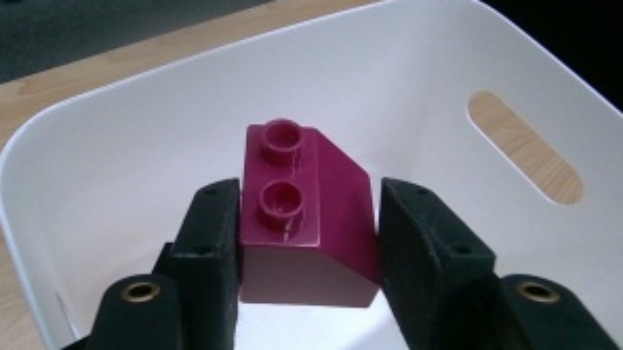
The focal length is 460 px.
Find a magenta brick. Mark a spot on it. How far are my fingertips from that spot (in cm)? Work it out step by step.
Where the fingertips would meet: at (307, 218), depth ≈ 11.2 cm
Magenta brick: at (310, 256), depth ≈ 9.3 cm
Ahead = object depth − fingertip depth = 9.3 − 11.2 = -1.9 cm
Right of the fingertips ≈ -0.1 cm
Down from the fingertips ≈ 0.6 cm
Distance = √(ahead² + right² + down²) = √((-1.9)² + (-0.1)² + 0.6²) = 2.0 cm
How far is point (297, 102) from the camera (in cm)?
25.8
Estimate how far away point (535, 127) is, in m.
0.252
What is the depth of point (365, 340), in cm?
28.5
